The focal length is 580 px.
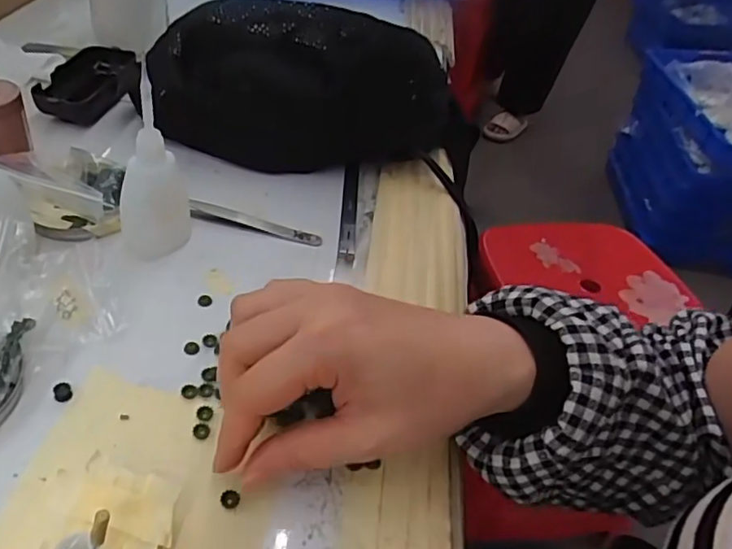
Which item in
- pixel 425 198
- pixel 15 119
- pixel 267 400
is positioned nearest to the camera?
pixel 267 400

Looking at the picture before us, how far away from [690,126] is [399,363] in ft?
5.764

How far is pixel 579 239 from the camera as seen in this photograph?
3.243 feet

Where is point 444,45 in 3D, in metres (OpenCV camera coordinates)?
(0.090, -0.271, 0.706)

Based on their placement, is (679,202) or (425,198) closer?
(425,198)

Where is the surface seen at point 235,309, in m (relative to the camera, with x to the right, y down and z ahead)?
(-0.061, 0.016, 0.267)

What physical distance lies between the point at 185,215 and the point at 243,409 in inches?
7.66

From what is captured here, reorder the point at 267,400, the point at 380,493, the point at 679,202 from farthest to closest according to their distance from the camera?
the point at 679,202
the point at 380,493
the point at 267,400

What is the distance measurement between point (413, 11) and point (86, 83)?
0.487m

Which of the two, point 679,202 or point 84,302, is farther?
point 679,202

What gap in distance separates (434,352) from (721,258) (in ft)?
5.769

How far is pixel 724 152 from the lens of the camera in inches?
62.80

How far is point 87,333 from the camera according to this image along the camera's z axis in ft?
0.992

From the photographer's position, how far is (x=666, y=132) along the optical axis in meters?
1.798

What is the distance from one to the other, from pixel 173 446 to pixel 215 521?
0.139 ft

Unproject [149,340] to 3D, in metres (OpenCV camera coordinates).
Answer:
(-0.119, 0.036, 0.306)

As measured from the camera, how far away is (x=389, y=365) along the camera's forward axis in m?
0.236

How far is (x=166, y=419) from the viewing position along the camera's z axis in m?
0.278

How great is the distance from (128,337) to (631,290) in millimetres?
804

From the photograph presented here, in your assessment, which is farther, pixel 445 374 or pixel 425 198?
pixel 425 198

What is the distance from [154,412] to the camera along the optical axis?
28.0 cm

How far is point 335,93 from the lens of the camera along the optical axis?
419 millimetres

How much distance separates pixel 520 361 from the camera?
0.264m
